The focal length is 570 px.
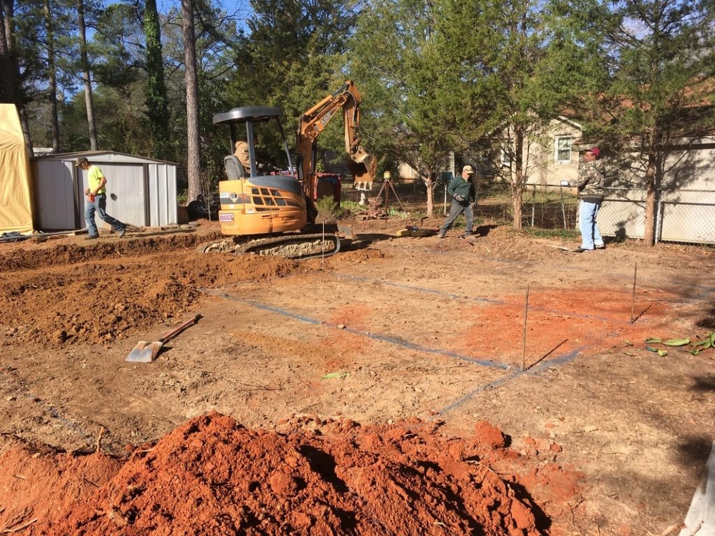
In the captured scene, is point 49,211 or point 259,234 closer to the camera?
point 259,234

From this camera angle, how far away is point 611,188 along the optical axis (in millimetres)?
13758

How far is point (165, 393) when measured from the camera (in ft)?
17.3

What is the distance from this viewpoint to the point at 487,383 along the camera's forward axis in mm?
5277

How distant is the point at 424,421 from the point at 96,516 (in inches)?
99.2

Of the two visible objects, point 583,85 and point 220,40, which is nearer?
point 583,85

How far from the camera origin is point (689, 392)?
501 centimetres

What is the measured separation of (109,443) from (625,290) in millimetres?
7699

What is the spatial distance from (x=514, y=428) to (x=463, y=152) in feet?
42.1

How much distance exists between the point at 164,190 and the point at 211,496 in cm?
1640

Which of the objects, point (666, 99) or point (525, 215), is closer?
point (666, 99)

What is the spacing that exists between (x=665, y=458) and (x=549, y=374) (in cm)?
155

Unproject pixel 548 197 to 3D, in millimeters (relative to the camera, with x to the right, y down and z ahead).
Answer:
(6356, -2336, 18984)

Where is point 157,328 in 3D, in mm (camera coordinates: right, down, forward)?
(-2569, 776, 7324)

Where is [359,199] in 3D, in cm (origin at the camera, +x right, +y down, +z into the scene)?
(11, -303, 2539)

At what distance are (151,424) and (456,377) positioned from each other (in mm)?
2764

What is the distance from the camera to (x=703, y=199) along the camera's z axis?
12547mm

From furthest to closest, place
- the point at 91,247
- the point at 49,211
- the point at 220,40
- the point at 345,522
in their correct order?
the point at 220,40, the point at 49,211, the point at 91,247, the point at 345,522

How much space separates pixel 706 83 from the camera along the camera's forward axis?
10.6 metres

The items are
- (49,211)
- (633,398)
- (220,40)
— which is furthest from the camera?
(220,40)

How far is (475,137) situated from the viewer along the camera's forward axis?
14945 millimetres

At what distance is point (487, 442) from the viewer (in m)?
4.15

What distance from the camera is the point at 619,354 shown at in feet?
19.7
